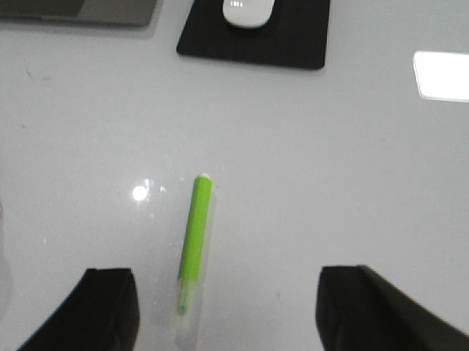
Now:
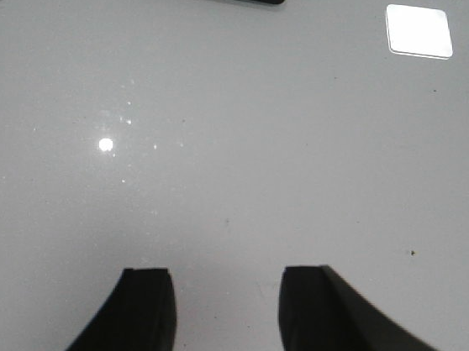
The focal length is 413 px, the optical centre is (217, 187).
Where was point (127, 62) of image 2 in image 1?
[169, 129]
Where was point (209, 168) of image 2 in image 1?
[256, 236]
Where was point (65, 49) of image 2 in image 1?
[109, 118]
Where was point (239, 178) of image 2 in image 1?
[287, 247]
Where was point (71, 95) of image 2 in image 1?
[116, 164]
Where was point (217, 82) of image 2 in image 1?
[260, 146]
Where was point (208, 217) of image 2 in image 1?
[256, 291]
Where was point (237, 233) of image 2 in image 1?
[289, 309]
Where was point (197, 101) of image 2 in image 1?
[241, 165]
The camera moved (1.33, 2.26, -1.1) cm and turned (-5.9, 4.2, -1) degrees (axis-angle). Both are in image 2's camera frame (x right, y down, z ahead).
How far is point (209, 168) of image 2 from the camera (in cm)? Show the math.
Same point in image 1: (256, 236)
Lens distortion: small
Without the rotation = (256, 236) rotated by (5.9, -4.2, 1) degrees = (225, 194)
Disparity in y = 194 - 168 = 26 px
Pixels from centre = 194 - 187 = 7 px
Depth = (focal length * move down - pixels from centre * move ahead) / disparity = (413 * 2.26 - 7 * (-1.1)) / 26 = (933.38 - (-7.7)) / 26 = 941.08 / 26 = 36.2 cm
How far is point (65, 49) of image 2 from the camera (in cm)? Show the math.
Same point in image 1: (109, 118)
Lens distortion: small
Without the rotation = (109, 118) rotated by (5.9, -4.2, 1) degrees = (75, 69)
Disparity in y = 69 - 49 = 20 px
Pixels from centre = 69 - 187 = -118 px
Depth = (focal length * move down - pixels from centre * move ahead) / disparity = (413 * 2.26 - (-118) * (-1.1)) / 20 = (933.38 - 129.8) / 20 = 803.58 / 20 = 40.2 cm
